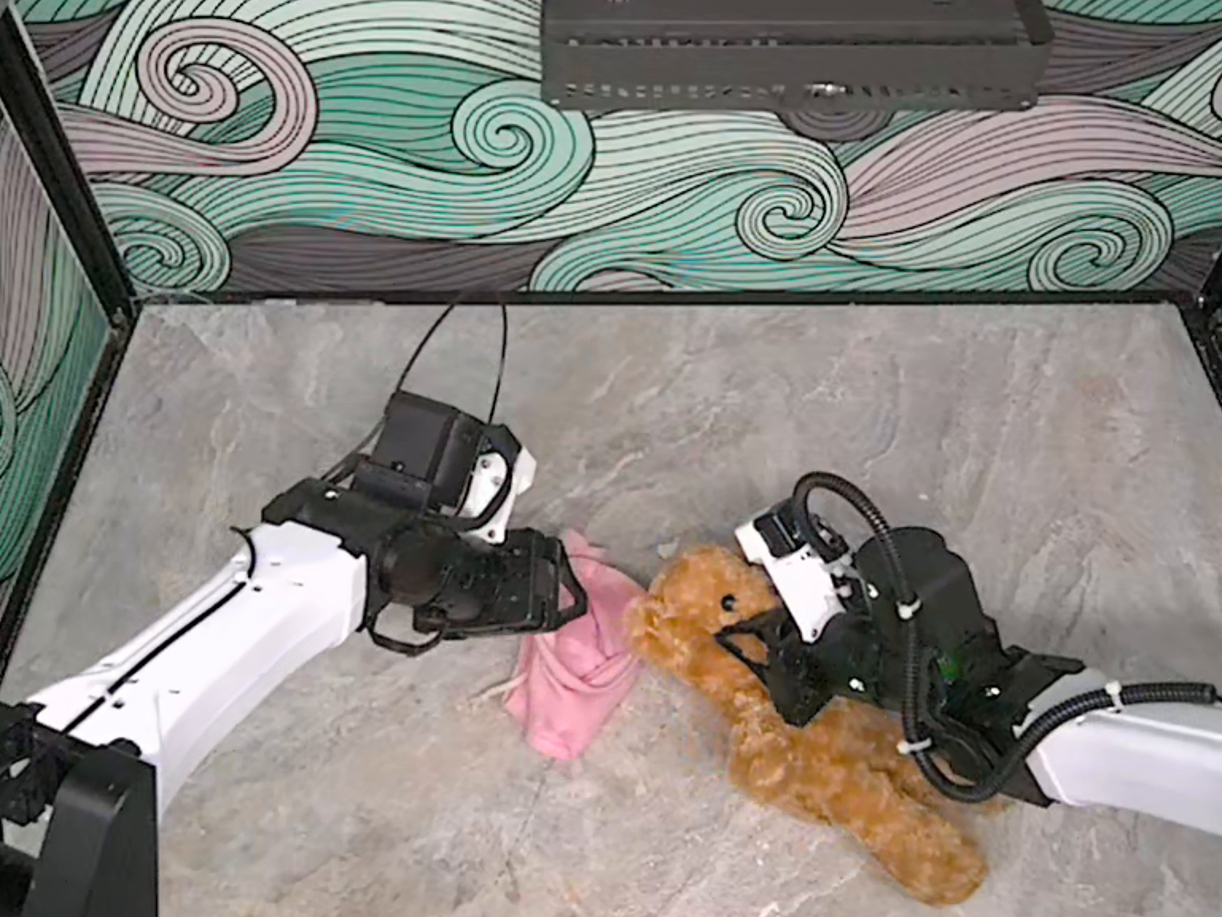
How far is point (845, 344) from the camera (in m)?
1.195
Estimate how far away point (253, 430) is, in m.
1.123
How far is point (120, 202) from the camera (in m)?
1.185
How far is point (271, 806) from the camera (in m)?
0.886
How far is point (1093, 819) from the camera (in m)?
0.880
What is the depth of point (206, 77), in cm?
108.1
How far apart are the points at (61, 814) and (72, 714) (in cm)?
4.5
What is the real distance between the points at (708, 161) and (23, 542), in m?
0.747
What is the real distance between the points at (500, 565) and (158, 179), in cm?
63.9
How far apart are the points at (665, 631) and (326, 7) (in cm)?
61.6
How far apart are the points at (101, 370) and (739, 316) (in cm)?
68.4
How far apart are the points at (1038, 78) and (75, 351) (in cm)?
95.2
